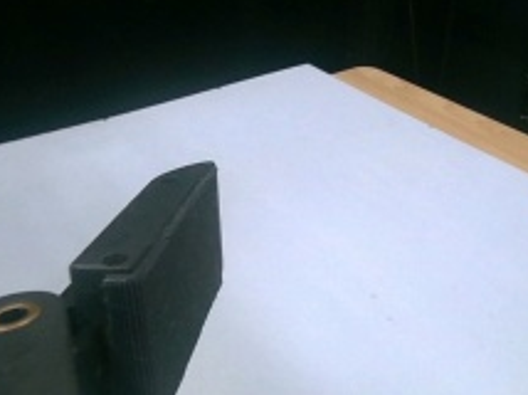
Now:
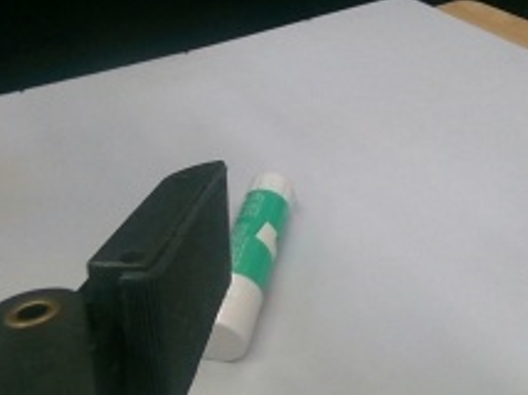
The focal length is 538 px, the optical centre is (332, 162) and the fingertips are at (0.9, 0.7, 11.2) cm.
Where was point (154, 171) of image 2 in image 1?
[72, 231]
